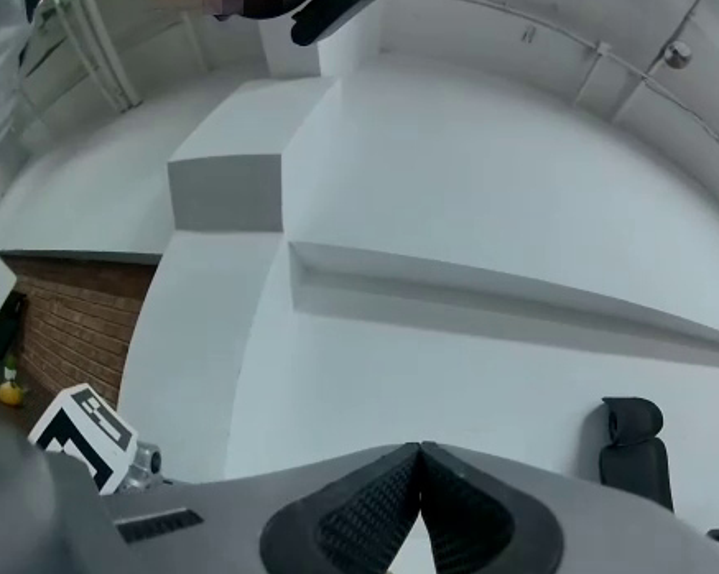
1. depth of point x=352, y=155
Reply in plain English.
The estimated depth of point x=352, y=155 from the camera is 86.5 cm.
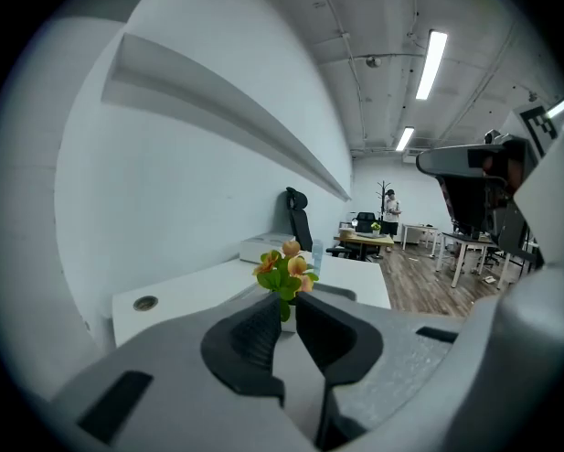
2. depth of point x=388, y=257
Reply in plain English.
The estimated depth of point x=388, y=257 from the camera is 282.9 cm.
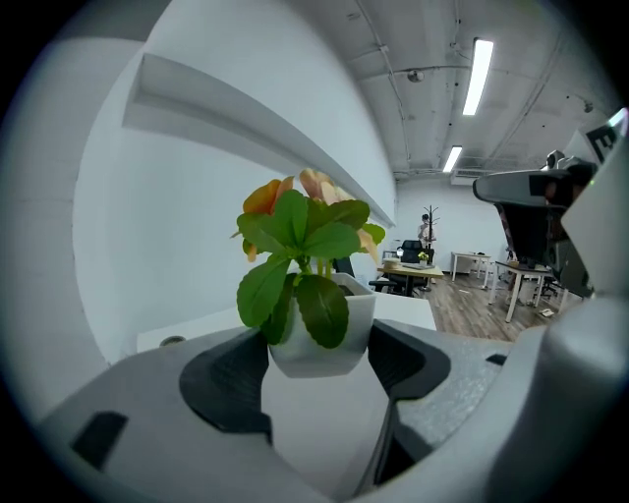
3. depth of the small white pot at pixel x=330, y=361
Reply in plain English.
The estimated depth of the small white pot at pixel x=330, y=361 from the camera is 7.4 cm.
